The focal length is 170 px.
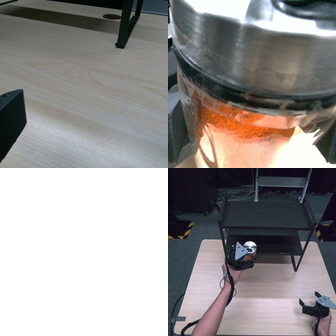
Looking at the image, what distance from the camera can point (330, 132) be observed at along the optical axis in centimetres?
8.1

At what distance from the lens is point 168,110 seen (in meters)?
0.069

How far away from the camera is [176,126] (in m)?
0.073

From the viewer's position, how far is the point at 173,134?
0.070m
